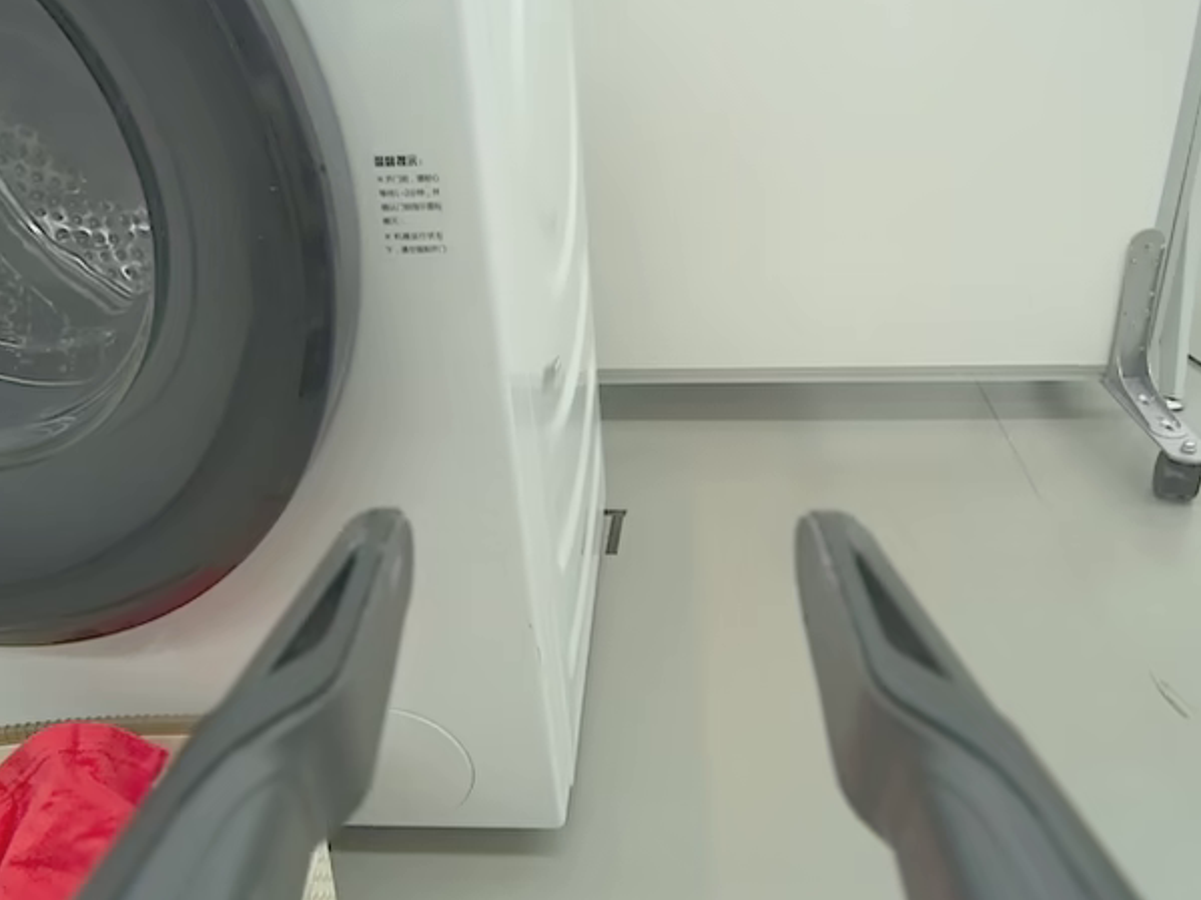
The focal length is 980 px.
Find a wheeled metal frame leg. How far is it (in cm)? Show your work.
Location: (1131, 383)
Edges: (1125, 260), (1175, 500)
Apparent size = sqrt((1175 - 1125)^2 + (500 - 260)^2) = 245 px
True size ≈ 26.6 cm
Depth = focal length * true size / apparent size = 980 * 26.6 / 245 = 106.4 cm
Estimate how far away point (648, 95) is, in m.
1.011
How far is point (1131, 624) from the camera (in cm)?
84.2
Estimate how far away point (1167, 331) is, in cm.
106.1
